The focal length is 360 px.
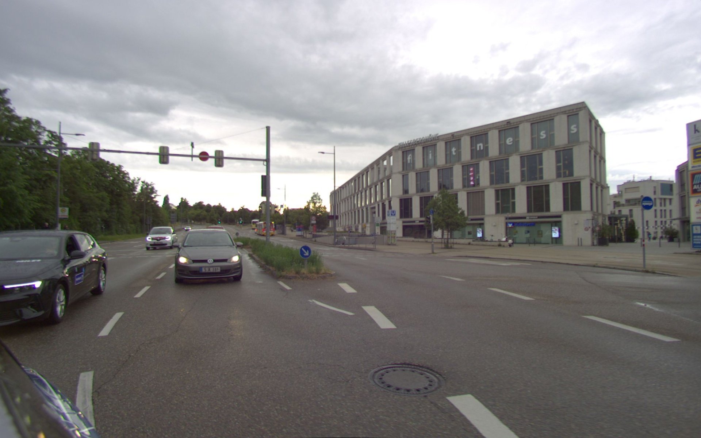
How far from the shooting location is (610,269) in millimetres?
16594

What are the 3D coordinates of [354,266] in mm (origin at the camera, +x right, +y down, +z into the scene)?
(429, 2224, 17204)

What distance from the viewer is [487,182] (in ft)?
167

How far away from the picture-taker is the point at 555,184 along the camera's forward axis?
146ft

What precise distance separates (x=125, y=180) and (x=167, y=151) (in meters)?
50.3

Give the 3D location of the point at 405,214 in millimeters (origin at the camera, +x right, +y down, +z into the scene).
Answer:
(10192, -596, 61106)

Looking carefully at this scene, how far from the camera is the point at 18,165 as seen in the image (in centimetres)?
3378

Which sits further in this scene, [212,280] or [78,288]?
[212,280]

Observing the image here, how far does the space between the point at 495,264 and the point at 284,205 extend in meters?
58.3

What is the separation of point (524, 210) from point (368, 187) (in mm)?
37059

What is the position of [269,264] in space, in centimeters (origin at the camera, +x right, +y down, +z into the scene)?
(-284, 170, 1370)

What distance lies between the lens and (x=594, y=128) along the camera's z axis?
161 ft

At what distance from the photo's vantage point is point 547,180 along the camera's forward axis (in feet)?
148

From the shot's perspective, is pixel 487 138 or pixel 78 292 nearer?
pixel 78 292

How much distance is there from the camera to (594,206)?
4497 centimetres

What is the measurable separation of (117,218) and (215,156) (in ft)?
164

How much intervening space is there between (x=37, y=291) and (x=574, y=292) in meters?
11.2

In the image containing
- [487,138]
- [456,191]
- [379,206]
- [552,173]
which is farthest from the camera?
[379,206]

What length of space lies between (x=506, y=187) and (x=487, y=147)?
633 cm

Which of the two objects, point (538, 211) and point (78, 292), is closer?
point (78, 292)

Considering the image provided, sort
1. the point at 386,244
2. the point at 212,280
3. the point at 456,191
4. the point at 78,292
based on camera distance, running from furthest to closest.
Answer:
the point at 456,191 > the point at 386,244 > the point at 212,280 > the point at 78,292

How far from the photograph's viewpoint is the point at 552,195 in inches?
1757

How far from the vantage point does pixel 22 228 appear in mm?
28283
